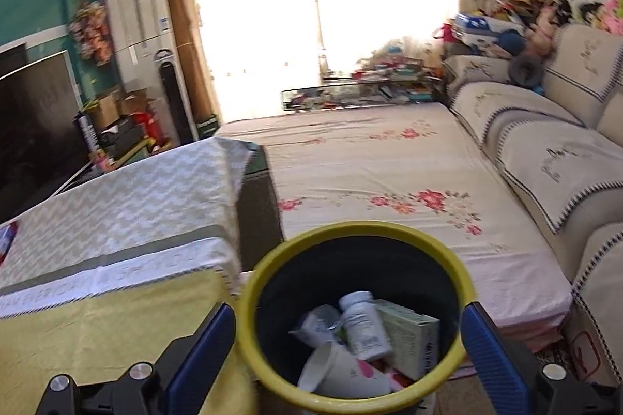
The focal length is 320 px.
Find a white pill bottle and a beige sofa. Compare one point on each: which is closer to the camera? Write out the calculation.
White pill bottle: at (362, 324), depth ≈ 36.4 cm
Beige sofa: at (608, 154), depth ≈ 84.6 cm
Depths: 36.4 < 84.6
Closer: white pill bottle
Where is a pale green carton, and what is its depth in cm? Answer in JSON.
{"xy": [410, 337], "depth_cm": 33.7}
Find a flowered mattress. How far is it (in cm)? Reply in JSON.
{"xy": [392, 173], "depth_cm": 145.2}
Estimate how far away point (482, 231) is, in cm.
106.3
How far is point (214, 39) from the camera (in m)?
2.357
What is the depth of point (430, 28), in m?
2.298
